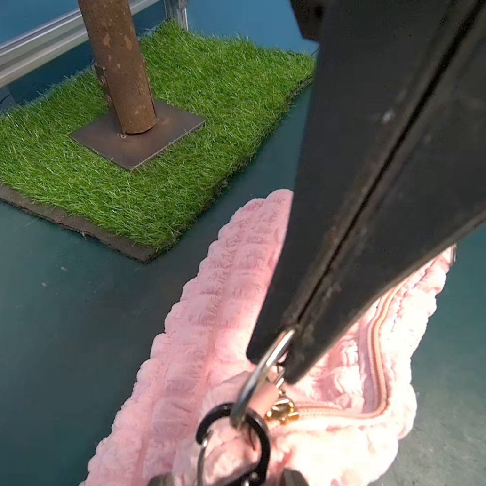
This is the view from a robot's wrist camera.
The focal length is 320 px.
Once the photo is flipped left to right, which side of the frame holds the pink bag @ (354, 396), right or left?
left

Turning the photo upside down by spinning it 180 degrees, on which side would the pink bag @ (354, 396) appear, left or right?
left

